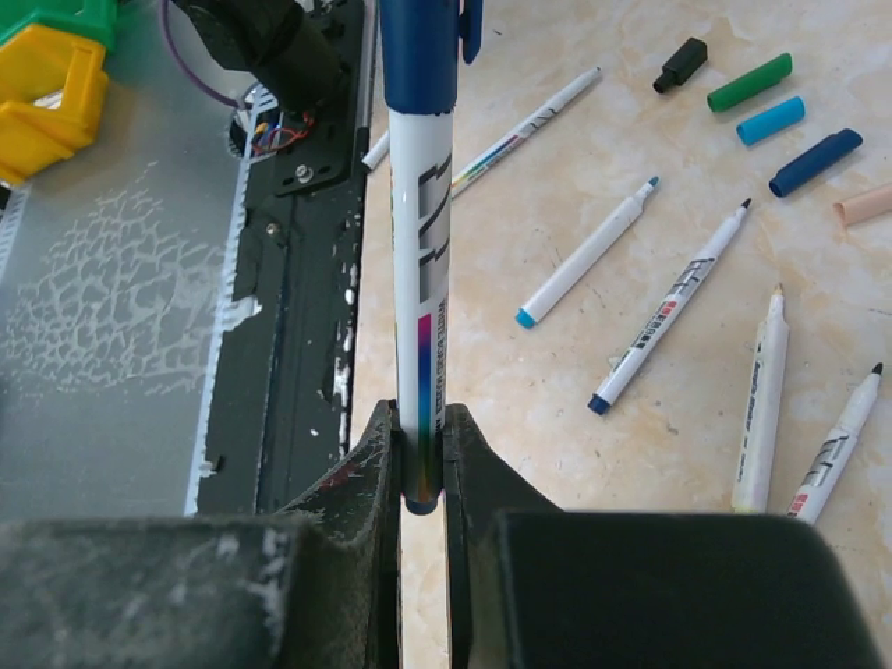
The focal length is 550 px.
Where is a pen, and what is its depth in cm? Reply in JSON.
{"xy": [701, 265], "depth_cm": 27.4}
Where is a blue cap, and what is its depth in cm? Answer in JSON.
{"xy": [788, 112], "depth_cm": 28.0}
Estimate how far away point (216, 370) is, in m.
0.405
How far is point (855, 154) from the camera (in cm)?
26.7
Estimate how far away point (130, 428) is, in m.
0.426
